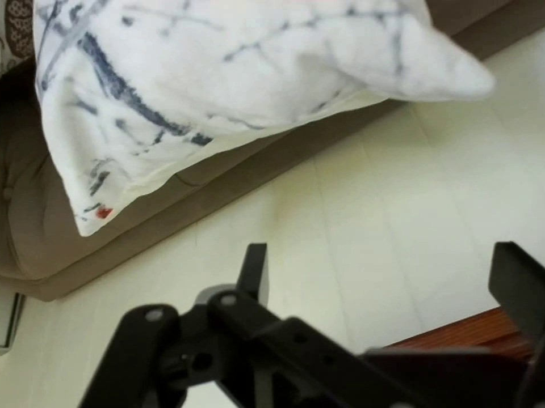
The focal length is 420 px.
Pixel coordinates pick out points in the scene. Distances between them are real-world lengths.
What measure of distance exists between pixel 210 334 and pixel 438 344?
0.320 metres

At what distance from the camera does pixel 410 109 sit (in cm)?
55.7

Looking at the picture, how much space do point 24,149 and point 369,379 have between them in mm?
806

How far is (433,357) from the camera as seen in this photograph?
0.092m

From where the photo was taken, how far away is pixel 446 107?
1.719 ft

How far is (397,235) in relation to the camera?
490 millimetres

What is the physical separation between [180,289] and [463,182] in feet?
1.535

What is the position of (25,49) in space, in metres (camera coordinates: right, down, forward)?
(-0.356, -0.224, 0.634)

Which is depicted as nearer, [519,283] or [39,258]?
[519,283]

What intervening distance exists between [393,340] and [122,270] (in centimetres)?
56.2

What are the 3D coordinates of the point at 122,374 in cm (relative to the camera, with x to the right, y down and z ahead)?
(-3.1, 3.6, 9.0)

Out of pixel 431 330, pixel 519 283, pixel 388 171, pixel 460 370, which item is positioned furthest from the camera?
pixel 388 171

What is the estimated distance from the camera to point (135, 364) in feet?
0.303

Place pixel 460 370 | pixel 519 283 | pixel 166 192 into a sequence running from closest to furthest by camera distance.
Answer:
pixel 460 370
pixel 519 283
pixel 166 192

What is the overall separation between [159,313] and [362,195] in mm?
462

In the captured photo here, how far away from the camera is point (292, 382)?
3.33 inches

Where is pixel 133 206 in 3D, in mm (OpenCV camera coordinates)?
(-214, 4, 664)

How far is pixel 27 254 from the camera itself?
2.394 feet

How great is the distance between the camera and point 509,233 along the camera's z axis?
41.2cm

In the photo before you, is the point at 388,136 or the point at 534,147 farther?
the point at 388,136

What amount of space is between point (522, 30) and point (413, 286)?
335 millimetres

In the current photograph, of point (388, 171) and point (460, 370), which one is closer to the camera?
point (460, 370)

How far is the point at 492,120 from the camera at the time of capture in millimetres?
478
